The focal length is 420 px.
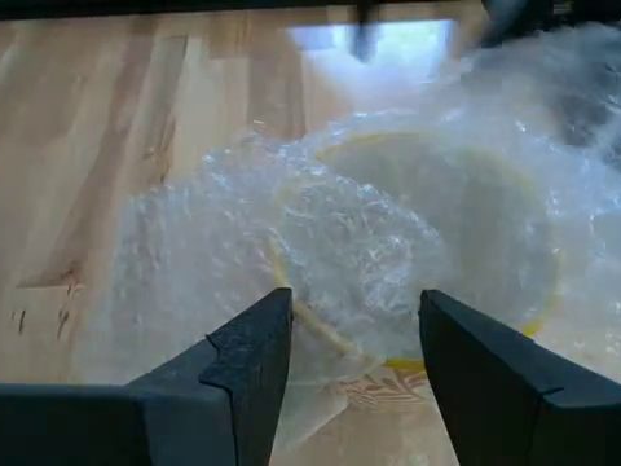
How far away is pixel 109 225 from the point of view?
23.0 centimetres

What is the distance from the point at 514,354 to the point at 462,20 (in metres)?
0.32

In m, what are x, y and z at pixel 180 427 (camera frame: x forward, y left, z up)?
(0.042, 0.013, -0.020)

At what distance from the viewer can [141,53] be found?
1.005ft

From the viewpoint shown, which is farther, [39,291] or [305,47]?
[305,47]

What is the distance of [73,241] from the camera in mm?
225

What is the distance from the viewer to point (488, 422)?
71 millimetres

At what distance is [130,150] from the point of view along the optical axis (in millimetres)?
258

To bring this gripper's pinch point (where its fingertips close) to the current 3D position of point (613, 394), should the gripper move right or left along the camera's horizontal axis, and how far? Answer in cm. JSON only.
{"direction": "right", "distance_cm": 3.0}

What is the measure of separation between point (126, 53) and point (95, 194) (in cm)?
12.8

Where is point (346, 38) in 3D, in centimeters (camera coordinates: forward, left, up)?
(31.2, -2.6, 14.5)

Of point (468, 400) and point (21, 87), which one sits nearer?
point (468, 400)

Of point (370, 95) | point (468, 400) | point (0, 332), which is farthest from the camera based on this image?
point (370, 95)

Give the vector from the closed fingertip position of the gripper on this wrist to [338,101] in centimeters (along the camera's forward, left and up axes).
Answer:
(16.6, -0.6, 10.6)

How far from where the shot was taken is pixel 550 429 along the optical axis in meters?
0.06

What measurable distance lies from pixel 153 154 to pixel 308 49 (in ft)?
0.44

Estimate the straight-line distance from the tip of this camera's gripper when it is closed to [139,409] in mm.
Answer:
79

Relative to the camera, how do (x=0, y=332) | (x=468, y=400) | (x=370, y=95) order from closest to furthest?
(x=468, y=400), (x=0, y=332), (x=370, y=95)

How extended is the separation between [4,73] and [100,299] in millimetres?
210

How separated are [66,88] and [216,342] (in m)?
0.29

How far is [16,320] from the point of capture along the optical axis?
20.3 centimetres

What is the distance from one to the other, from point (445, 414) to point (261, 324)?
0.04 m

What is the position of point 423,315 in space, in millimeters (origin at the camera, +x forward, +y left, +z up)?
(103, -28, -20)

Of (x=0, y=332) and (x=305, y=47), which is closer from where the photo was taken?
(x=0, y=332)

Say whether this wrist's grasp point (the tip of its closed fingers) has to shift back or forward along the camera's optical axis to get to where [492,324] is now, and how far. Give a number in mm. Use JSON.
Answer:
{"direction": "back", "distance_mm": 27}

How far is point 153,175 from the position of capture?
0.25 m

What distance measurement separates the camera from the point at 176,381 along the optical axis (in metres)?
0.06
